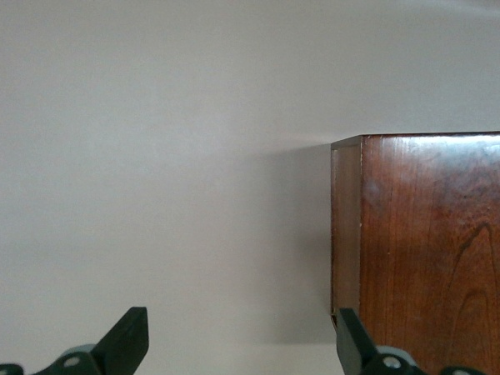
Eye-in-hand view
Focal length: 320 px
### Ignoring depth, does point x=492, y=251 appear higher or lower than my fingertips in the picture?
higher

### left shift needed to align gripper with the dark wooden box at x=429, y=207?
no

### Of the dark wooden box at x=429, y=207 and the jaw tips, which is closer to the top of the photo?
the dark wooden box at x=429, y=207

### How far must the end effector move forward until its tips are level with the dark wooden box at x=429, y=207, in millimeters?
247

